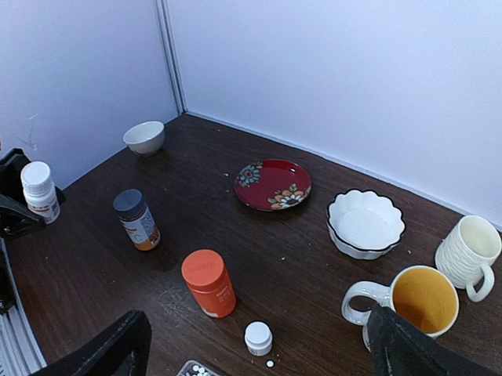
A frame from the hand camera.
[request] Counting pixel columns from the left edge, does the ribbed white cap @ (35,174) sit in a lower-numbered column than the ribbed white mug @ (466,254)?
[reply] Yes.
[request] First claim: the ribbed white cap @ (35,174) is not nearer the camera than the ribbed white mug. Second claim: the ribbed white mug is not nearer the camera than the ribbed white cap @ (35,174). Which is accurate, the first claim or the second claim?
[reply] The second claim.
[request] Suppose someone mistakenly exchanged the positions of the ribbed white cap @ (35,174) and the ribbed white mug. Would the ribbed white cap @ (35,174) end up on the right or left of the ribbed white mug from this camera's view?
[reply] Right.
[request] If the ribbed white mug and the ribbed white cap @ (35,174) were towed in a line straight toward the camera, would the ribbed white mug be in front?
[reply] No.
